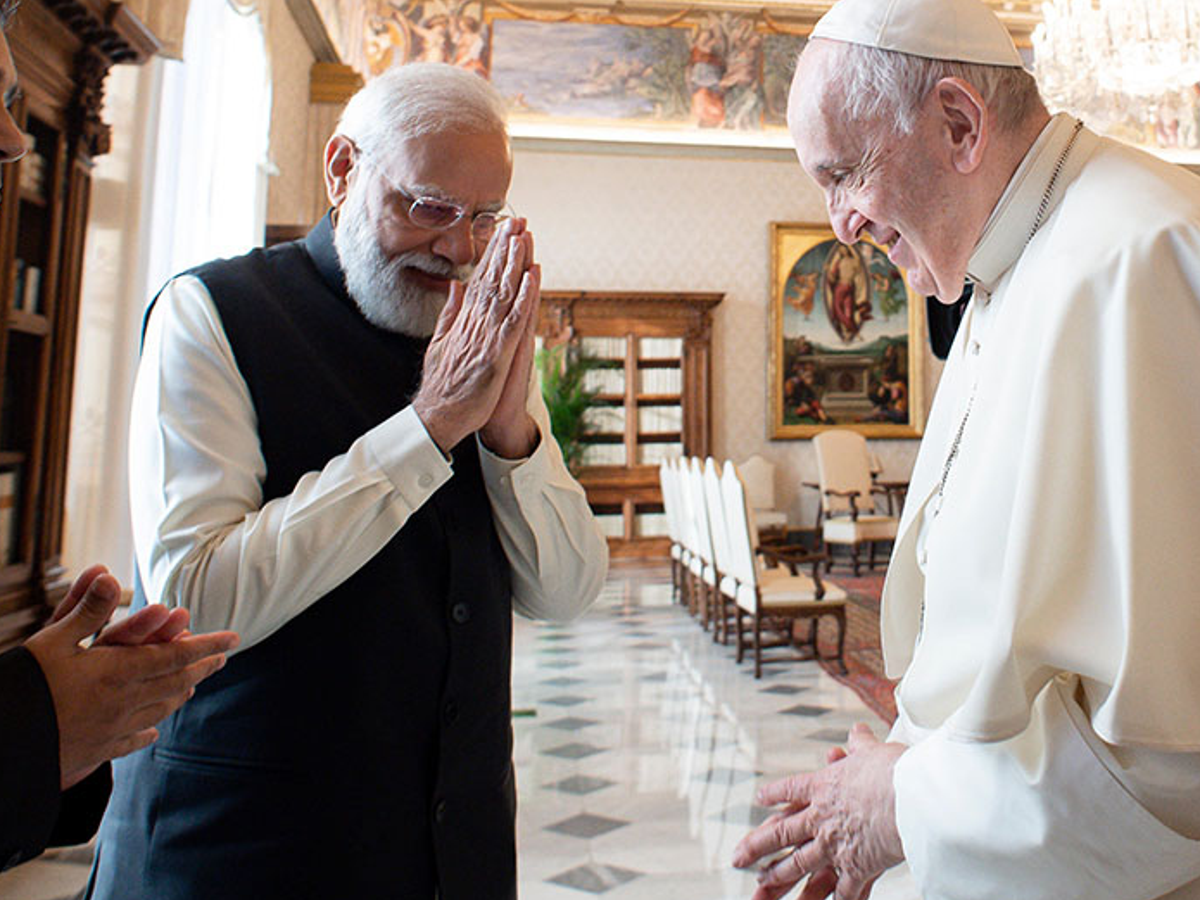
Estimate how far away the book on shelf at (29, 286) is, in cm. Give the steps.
Opposite edges: (30, 264), (26, 313)
Physical size: about 16.6 cm
Size in pixels = sqrt((30 - 26)^2 + (313 - 264)^2) = 49 px
Focal length: about 1010 px
Depth = focal length * physical size / size in pixels = 1010 * 16.6 / 49 = 342.2 cm
